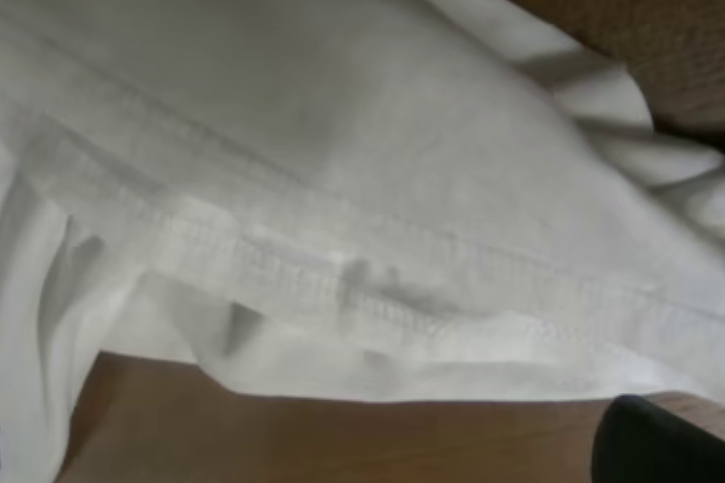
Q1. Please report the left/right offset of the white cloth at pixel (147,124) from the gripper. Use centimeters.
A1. Left: 4.1 cm.

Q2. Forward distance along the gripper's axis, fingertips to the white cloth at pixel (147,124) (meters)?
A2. 0.099 m.

